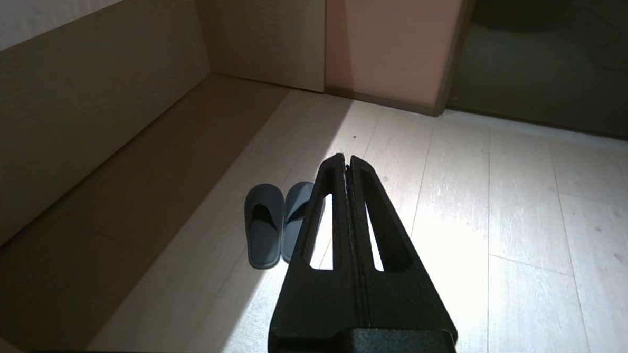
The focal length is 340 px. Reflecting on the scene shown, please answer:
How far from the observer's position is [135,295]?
784mm

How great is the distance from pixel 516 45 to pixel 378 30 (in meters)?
0.446

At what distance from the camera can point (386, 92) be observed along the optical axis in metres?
1.313

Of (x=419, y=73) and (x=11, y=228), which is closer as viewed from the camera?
(x=11, y=228)

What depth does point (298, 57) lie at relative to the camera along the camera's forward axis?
1.324 m

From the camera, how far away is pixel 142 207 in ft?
3.172

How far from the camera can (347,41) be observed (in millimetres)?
1232

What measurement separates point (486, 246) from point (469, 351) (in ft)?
0.948

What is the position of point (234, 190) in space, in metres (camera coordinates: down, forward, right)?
(0.040, 1.016, -0.234)

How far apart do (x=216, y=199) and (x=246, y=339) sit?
0.416 meters

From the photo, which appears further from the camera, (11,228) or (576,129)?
(576,129)

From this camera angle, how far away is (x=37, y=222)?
928 mm

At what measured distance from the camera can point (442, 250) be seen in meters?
0.875

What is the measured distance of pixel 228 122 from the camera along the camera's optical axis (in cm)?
125.3

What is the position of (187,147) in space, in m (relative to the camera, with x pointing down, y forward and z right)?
(-0.098, 1.153, -0.424)

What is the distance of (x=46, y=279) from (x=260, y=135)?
2.350ft

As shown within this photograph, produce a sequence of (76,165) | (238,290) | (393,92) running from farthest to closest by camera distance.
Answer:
(393,92)
(76,165)
(238,290)

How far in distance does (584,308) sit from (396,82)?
88.2cm

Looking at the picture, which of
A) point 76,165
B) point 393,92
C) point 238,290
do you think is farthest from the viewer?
point 393,92

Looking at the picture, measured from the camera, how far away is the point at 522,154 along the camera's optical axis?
44.98 inches

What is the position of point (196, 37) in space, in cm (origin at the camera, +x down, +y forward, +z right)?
(-54.9, 135.9, -46.2)

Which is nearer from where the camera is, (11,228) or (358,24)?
(11,228)

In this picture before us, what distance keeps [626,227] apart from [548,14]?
0.650 m
